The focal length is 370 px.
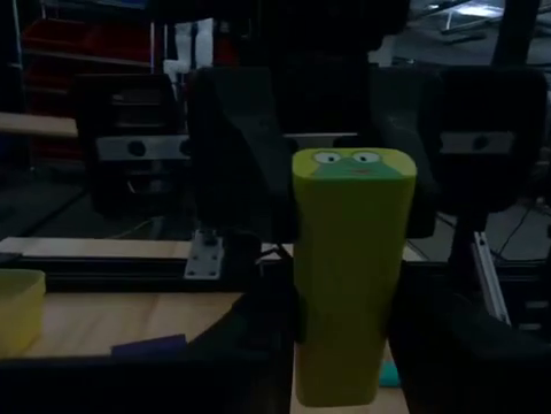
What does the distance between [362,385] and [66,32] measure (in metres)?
4.006

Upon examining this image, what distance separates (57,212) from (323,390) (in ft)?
11.152

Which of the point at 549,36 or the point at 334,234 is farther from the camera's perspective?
the point at 549,36

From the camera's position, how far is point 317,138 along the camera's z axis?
0.494 ft

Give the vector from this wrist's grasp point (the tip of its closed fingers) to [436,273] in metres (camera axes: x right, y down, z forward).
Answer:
(0.265, 0.096, 0.524)

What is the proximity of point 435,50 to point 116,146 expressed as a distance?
4.440 metres

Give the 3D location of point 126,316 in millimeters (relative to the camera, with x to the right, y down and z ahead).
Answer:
(-189, 140, 489)

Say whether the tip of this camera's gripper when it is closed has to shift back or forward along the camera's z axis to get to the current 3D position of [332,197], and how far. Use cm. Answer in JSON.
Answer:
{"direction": "back", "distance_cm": 3.3}

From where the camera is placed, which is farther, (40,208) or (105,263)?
(40,208)

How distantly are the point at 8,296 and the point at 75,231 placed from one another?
254.2 cm

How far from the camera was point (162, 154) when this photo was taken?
156 mm

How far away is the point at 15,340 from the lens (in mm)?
403

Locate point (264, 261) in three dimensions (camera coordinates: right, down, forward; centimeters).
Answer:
(-1.7, 8.9, 60.9)

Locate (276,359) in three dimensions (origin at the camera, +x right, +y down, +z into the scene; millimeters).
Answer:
(0, 27, 66)

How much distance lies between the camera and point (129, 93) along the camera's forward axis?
15.0cm

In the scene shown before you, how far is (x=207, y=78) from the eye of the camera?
0.130m

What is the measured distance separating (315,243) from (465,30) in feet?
15.025

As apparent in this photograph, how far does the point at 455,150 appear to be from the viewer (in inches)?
6.13

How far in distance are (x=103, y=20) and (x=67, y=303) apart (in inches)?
141.20

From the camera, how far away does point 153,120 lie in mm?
156

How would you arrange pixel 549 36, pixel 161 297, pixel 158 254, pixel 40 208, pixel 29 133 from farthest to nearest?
pixel 549 36
pixel 40 208
pixel 29 133
pixel 158 254
pixel 161 297

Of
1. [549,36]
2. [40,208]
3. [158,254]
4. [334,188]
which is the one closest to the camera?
[334,188]

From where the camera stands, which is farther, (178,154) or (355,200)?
(178,154)

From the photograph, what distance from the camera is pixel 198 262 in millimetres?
593

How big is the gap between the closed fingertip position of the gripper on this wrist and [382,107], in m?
0.066

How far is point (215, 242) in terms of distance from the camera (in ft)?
2.162

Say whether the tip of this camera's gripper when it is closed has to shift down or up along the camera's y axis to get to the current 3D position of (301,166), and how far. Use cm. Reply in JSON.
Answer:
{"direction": "up", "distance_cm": 2.9}
